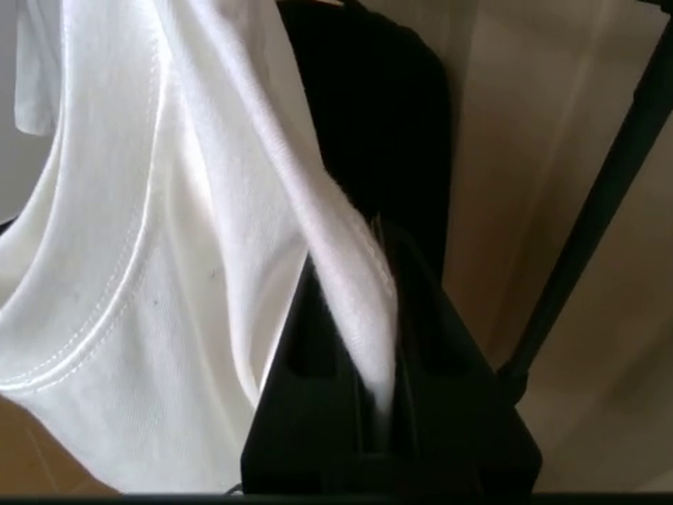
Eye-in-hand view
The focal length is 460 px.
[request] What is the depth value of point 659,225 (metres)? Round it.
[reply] about 0.50 metres
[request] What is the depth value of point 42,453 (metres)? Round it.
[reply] about 1.09 metres
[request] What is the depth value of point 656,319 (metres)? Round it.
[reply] about 0.57 metres
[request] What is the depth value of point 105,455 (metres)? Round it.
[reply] about 0.19 metres
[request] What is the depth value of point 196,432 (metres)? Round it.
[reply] about 0.19 metres
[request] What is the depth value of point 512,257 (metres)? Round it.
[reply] about 0.70 metres
